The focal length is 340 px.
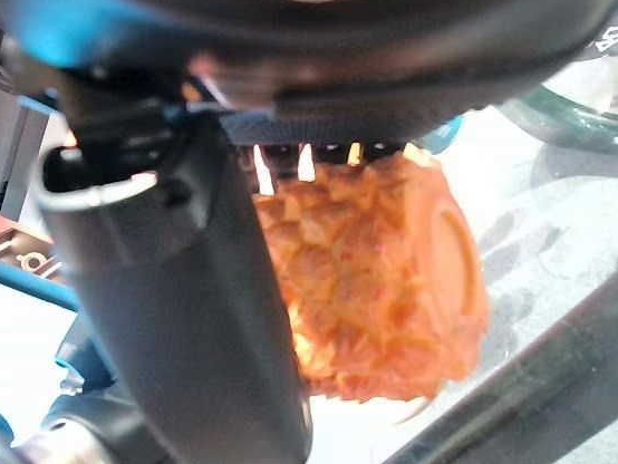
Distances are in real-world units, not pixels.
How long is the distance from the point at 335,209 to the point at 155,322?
0.059m

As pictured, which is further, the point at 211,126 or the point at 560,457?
the point at 560,457

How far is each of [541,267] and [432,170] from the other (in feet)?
0.798

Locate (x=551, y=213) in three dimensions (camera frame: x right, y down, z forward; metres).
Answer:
(0.210, -0.016, 0.300)

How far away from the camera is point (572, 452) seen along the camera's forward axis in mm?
221

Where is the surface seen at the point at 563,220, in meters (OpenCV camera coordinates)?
(0.212, -0.010, 0.287)

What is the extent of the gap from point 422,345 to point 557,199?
0.939 ft

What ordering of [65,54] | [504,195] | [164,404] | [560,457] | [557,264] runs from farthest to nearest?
[504,195] → [557,264] → [560,457] → [164,404] → [65,54]

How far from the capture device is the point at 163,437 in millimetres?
78

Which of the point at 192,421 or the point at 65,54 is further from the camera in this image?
the point at 192,421

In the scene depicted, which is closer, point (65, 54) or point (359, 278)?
point (65, 54)

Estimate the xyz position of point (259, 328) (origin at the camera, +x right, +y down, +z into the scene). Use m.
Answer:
(-0.010, 0.020, 0.070)

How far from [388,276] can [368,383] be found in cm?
3.0

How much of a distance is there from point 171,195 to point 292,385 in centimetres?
6.0

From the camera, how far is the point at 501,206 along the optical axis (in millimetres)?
347

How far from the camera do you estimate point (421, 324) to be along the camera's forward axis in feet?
0.299

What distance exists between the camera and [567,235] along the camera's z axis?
280mm

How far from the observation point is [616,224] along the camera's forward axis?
253 millimetres

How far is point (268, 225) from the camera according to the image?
0.346 feet

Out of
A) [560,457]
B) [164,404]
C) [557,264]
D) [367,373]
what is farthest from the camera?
[557,264]

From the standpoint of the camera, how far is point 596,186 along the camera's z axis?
27.9cm

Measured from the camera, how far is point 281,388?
81mm

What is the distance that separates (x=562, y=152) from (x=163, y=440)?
0.383m
